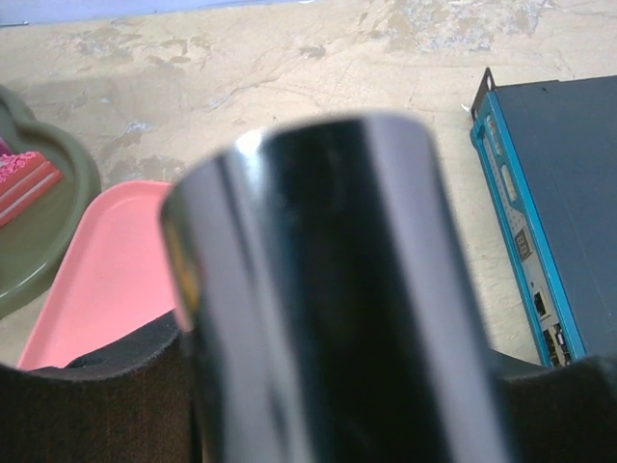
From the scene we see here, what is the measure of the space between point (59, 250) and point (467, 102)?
313mm

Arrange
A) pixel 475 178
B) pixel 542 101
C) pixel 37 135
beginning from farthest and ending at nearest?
pixel 37 135
pixel 475 178
pixel 542 101

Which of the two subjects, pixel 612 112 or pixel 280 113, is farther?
pixel 280 113

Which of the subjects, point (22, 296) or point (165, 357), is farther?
point (22, 296)

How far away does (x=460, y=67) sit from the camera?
1.110ft

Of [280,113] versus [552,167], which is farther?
[280,113]

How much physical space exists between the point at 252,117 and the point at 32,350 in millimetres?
222

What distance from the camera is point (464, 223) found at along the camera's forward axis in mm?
276

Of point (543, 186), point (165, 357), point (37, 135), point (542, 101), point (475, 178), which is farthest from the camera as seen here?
point (37, 135)

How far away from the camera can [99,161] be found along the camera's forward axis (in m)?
0.33

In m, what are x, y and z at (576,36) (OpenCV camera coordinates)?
(0.218, -0.159, 0.344)

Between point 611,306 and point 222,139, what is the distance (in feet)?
0.88

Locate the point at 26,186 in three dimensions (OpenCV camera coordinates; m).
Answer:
(-0.204, -0.032, 0.296)

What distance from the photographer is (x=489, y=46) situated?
13.62 inches

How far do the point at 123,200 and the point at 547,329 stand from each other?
0.28 m

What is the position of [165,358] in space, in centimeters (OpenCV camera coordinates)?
(-2.7, 2.4, 7.9)

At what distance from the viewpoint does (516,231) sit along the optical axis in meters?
0.25

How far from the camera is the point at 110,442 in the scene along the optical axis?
5.6 cm

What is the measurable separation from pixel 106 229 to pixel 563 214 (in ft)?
0.95

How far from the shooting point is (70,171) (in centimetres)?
31.4

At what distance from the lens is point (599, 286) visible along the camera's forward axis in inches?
8.17

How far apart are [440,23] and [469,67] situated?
56mm

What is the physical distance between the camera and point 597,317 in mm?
201
